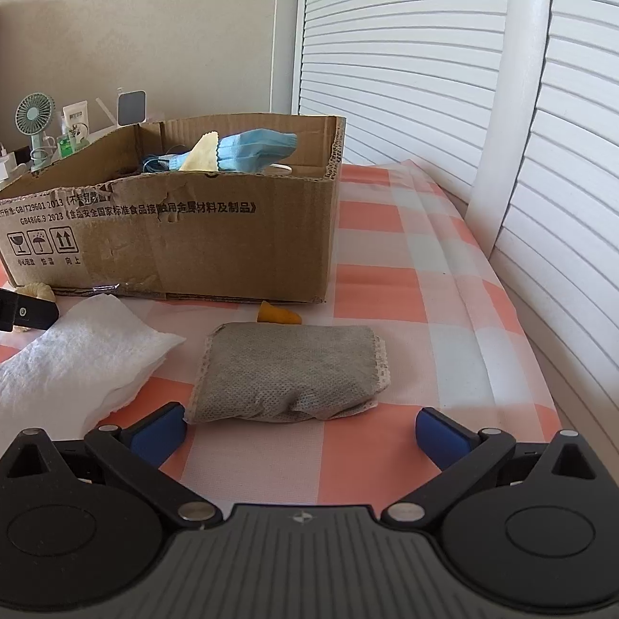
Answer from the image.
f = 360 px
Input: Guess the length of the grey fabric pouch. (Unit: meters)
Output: 0.087
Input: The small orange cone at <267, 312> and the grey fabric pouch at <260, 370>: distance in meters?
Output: 0.046
